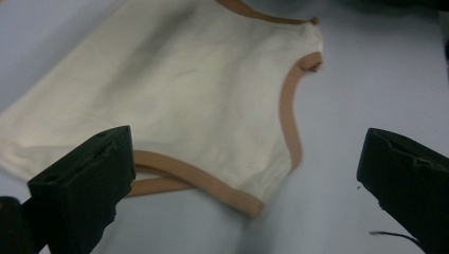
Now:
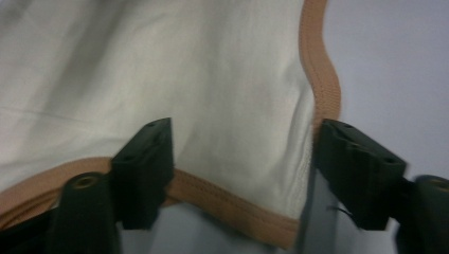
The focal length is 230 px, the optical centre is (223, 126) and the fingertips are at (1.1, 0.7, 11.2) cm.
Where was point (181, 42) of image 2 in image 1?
[203, 90]
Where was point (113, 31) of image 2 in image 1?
[158, 73]
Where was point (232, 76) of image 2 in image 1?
[237, 117]
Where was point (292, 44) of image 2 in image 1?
[274, 104]
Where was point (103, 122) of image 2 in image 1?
[146, 130]
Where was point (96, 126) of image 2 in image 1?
[141, 132]
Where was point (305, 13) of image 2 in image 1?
[284, 87]
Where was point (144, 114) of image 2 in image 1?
[176, 130]
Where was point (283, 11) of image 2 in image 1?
[271, 84]
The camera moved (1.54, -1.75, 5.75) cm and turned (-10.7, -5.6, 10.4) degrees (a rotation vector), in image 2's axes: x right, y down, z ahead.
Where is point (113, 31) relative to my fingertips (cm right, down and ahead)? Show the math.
Match in image 1: (158, 73)
Lens distortion: small
Without the rotation = (158, 73) rotated by (10.7, 5.6, -10.4) degrees = (166, 39)
Shift in x = 166 - 113 = 53 px
Pixels from centre = 166 - 223 = -57 px
Depth = (focal length * move right - pixels from centre * move ahead) / shift = (230 * 1.54 - (-57) * 5.75) / 53 = (354.2 - (-327.75)) / 53 = 681.95 / 53 = 12.9 cm
Right of the camera = (x - centre x) * depth / focal length = (113 - 223) * 12.9 / 230 = -6.2 cm
Down from the camera = (y - centre y) * depth / focal length = (31 - 126) * 12.9 / 230 = -5.3 cm
Offset = (right, down, depth) - fingertips = (-6.2, -5.3, 12.9) - (1.1, 0.7, 11.2) = (-7.3, -6.0, 1.7) cm
Between the fingers? no
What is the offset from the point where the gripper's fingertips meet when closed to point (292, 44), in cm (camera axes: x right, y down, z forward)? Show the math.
Match in image 1: (274, 104)
Lens distortion: small
Without the rotation = (274, 104) rotated by (10.7, 5.6, -10.4) degrees = (291, 47)
Shift in y = 47 - 44 = 3 px, too small to triangulate
Depth by eye: about 10.7 cm
Right of the camera = (x - centre x) * depth / focal length = (292 - 223) * 10.7 / 230 = 3.2 cm
Down from the camera = (y - centre y) * depth / focal length = (44 - 126) * 10.7 / 230 = -3.8 cm
Offset = (right, down, depth) - fingertips = (3.2, -3.8, 10.7) - (1.1, 0.7, 11.2) = (2.1, -4.5, -0.5) cm
Between the fingers? no
